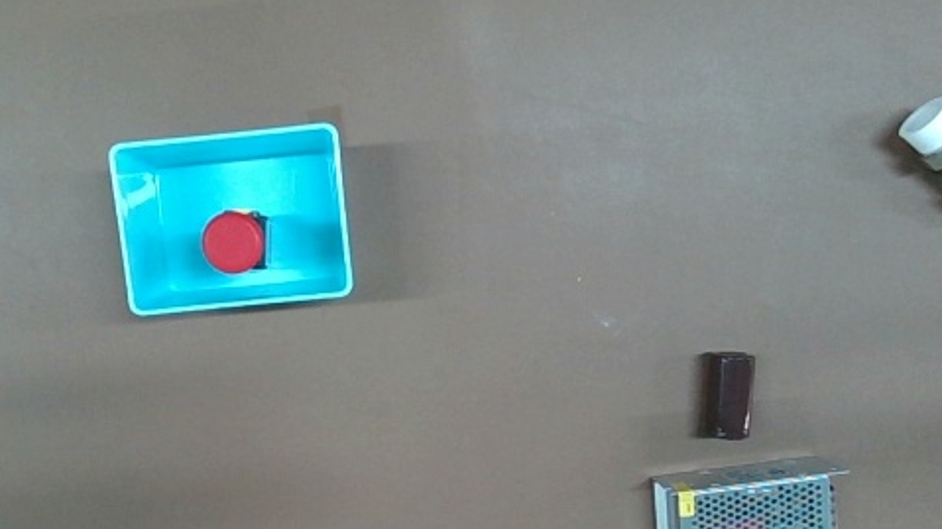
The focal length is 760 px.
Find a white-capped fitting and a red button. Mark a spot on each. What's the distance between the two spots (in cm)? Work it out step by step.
White-capped fitting: at (939, 120), depth ≈ 50.5 cm
Red button: at (235, 233), depth ≈ 46.9 cm
Gap in the image plane ≈ 47.1 cm
Depth gap = 50.5 − 46.9 = 3.6 cm
Distance = √(gap in the image plane² + depth gap²) = √(47.1² + 3.6²) = 47.2 cm
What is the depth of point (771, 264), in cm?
55.0
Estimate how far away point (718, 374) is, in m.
0.55
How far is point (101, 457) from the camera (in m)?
0.57
